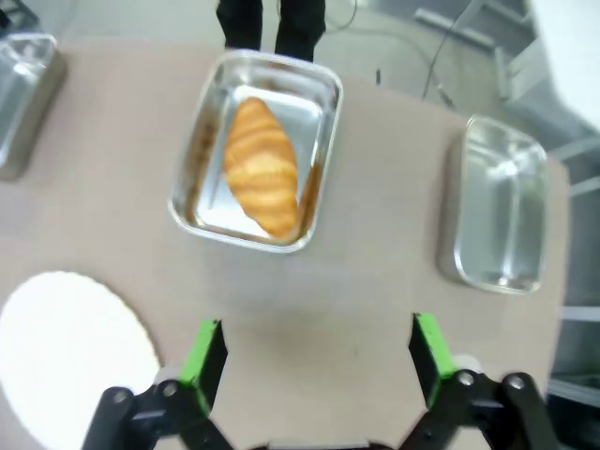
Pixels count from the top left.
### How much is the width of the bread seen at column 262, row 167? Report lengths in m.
0.069 m

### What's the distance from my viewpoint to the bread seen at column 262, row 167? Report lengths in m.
0.293 m

